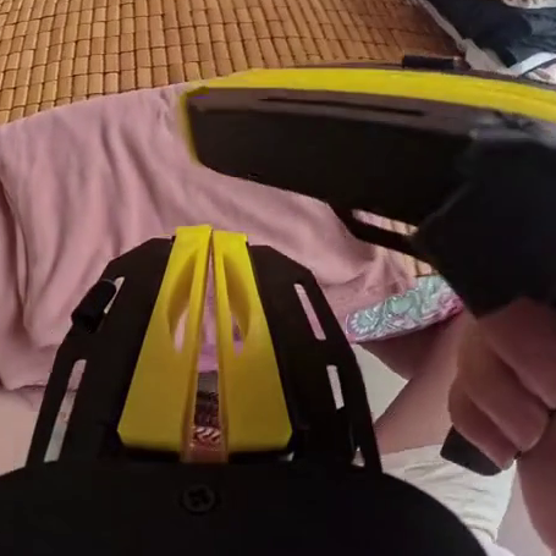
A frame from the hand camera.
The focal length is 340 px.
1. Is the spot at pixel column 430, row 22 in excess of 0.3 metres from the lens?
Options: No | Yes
Yes
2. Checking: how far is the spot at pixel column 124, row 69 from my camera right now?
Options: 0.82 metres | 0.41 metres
0.41 metres
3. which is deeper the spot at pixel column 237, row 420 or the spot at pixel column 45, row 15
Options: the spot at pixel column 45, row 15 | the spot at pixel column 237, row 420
the spot at pixel column 45, row 15
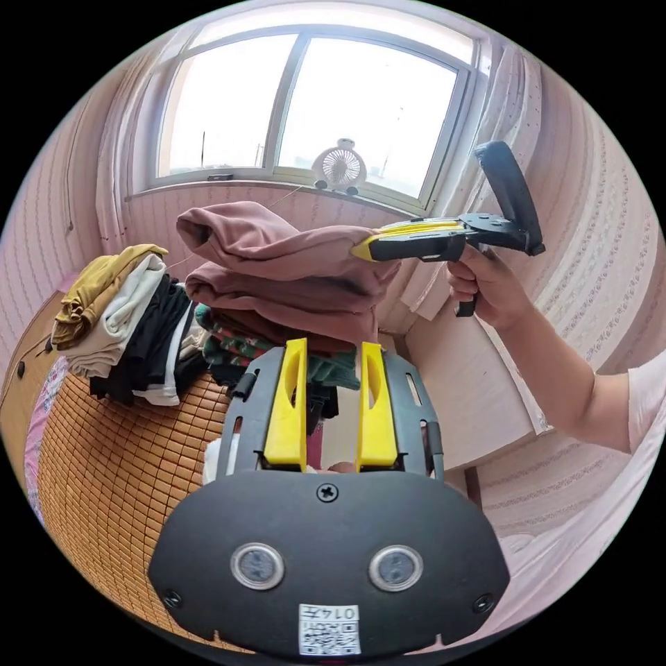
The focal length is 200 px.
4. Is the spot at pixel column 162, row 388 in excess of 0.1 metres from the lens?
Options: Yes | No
Yes
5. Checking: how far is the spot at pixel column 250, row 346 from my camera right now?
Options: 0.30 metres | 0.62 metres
0.30 metres
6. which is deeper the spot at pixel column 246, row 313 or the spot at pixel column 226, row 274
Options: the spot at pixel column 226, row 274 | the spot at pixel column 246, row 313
the spot at pixel column 246, row 313
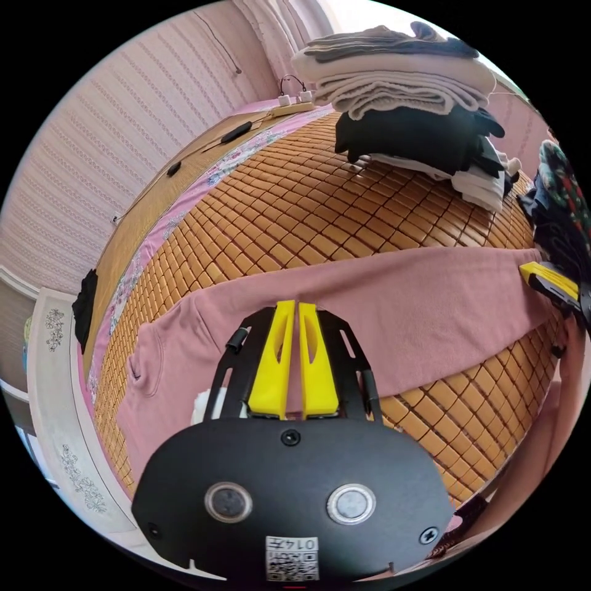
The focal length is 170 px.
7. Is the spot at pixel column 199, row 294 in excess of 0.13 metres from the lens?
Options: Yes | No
Yes
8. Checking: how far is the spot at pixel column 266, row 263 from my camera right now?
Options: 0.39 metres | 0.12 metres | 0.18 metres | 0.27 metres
0.27 metres
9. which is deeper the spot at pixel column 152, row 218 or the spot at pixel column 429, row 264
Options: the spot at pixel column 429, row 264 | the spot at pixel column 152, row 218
the spot at pixel column 152, row 218
